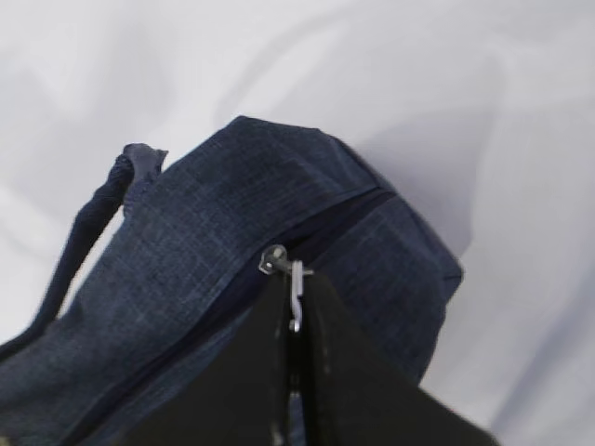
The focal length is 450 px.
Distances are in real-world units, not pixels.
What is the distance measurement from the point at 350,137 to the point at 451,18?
0.396 feet

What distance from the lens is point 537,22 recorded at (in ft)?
1.132

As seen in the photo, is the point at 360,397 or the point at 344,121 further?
the point at 344,121

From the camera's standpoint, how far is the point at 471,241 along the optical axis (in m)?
0.338

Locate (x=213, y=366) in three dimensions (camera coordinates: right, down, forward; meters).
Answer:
(-0.014, 0.027, 0.076)

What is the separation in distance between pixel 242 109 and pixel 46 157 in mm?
197

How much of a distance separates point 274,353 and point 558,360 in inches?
12.06

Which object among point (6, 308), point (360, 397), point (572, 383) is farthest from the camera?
point (6, 308)

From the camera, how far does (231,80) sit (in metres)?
0.400

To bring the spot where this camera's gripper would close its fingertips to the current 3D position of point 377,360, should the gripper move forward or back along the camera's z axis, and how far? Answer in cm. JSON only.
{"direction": "back", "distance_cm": 4.3}

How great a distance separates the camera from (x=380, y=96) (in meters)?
0.367

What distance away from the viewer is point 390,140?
0.361 m

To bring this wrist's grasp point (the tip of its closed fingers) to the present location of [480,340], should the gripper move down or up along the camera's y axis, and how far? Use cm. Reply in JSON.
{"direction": "down", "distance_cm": 7.1}

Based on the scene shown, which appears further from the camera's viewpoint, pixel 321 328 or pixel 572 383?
pixel 572 383

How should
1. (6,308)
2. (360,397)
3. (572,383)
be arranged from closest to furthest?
(360,397) < (572,383) < (6,308)

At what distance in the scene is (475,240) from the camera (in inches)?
13.30

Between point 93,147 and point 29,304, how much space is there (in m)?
0.155

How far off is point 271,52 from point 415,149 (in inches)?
5.90

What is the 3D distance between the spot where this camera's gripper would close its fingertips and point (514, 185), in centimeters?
26.9

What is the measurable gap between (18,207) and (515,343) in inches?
17.43

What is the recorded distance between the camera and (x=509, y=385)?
320 mm

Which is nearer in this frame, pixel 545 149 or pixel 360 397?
pixel 360 397

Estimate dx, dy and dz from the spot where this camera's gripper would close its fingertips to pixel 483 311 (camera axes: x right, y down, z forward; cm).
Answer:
(13.4, 5.1, 20.9)

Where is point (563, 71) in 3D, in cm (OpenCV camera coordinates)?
(19.4, -9.9, 33.8)

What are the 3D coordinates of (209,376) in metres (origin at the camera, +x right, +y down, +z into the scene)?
(-0.014, 0.027, 0.073)

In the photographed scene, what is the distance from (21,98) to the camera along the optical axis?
0.452 metres

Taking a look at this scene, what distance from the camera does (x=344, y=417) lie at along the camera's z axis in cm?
6.1
